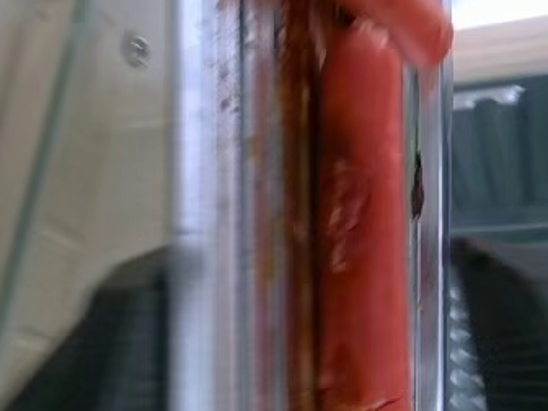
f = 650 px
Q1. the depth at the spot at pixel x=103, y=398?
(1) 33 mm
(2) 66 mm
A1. 2

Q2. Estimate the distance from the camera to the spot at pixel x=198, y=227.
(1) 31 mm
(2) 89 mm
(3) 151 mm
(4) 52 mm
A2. 2

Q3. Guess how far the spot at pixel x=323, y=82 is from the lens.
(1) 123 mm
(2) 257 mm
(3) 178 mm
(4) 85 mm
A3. 1

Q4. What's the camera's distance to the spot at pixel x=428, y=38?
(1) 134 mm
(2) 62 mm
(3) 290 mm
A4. 1

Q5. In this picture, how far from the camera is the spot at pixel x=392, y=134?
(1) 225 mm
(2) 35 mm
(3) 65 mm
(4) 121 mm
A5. 4

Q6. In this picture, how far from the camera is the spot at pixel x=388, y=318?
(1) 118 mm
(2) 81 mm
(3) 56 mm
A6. 1

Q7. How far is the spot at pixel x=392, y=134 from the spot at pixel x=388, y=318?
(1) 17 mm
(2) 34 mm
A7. 2

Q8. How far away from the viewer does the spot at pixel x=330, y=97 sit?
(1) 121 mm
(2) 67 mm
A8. 1

